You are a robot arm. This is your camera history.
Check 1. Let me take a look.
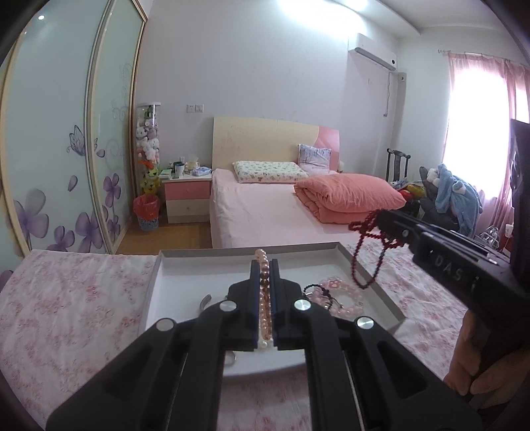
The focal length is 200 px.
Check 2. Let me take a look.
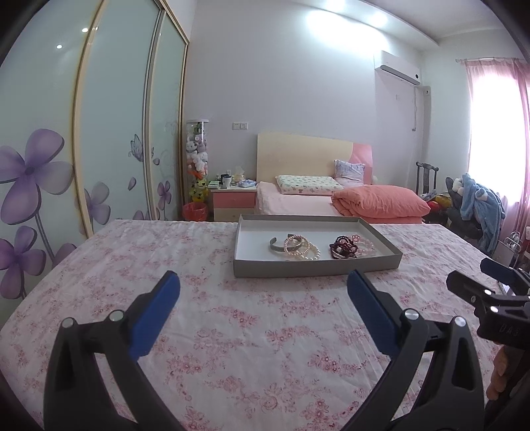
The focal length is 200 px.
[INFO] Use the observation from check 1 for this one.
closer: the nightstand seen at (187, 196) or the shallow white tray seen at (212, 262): the shallow white tray
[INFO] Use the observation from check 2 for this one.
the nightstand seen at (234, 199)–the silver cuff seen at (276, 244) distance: 1.68 m
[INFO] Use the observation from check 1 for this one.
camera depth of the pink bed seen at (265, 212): 1.28 m
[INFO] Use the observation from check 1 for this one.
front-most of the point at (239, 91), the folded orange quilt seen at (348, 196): the folded orange quilt seen at (348, 196)
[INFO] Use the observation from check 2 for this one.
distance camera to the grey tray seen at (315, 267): 0.32 m
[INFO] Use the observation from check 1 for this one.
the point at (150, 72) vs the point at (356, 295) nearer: the point at (356, 295)
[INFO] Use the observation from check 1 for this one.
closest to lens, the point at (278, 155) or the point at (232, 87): the point at (232, 87)
